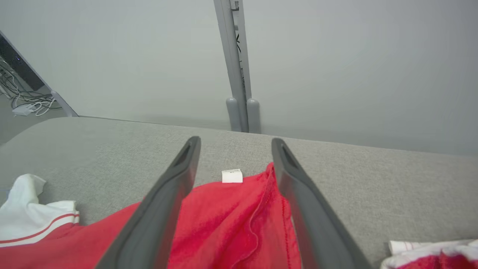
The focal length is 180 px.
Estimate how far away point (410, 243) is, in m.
0.16
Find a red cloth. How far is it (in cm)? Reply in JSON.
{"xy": [234, 234], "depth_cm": 17.6}
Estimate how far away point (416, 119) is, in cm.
45.3
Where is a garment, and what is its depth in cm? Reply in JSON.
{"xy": [410, 250], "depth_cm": 14.5}
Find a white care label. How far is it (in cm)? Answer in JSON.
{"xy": [231, 175], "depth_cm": 24.3}
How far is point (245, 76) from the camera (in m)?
0.53
